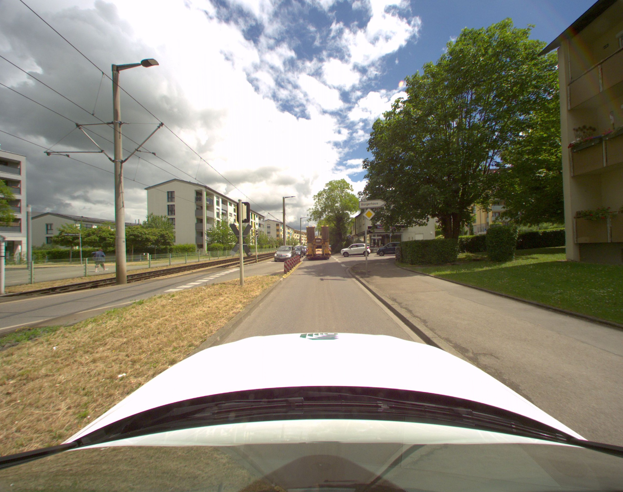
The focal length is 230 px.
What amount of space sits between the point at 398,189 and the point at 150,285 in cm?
1299

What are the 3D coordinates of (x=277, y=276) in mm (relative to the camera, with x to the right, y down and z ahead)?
(-1722, 1423, 10515)

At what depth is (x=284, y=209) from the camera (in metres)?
38.9

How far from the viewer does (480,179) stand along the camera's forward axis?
12.3m

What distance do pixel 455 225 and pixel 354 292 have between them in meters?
12.1

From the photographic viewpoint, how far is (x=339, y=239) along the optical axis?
40666 millimetres

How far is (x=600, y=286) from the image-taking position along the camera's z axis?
18.9 feet

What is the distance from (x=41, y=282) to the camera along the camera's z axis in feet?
38.5

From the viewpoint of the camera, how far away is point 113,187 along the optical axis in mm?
9940

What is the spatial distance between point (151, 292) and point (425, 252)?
13.1 metres

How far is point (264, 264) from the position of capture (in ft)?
63.8

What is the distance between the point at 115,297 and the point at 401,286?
9.02 metres

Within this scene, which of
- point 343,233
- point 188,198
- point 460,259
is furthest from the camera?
point 188,198

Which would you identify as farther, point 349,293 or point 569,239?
point 569,239

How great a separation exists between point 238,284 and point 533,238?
2445 cm

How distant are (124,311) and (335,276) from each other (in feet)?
26.3

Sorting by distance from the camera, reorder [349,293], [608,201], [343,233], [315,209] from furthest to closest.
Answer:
[315,209]
[343,233]
[608,201]
[349,293]

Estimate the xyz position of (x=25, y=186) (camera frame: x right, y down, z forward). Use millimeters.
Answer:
(-43202, -8493, 34628)

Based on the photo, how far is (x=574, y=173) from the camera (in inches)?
377

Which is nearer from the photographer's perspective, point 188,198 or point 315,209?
point 315,209

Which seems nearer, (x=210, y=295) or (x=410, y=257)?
(x=210, y=295)

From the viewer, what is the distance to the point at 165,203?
47534 mm

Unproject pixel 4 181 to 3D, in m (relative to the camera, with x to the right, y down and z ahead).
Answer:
(-17.18, -3.42, 12.85)
